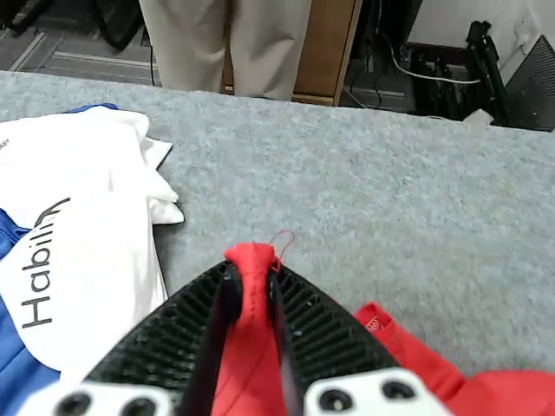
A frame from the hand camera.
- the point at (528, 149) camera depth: 356 millimeters
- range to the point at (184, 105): 417 millimeters
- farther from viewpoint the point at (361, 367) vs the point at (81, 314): the point at (81, 314)
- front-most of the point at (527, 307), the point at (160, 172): the point at (527, 307)
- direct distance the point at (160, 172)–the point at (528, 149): 334 millimeters
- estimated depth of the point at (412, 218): 321 millimeters
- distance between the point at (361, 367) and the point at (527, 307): 252 millimeters
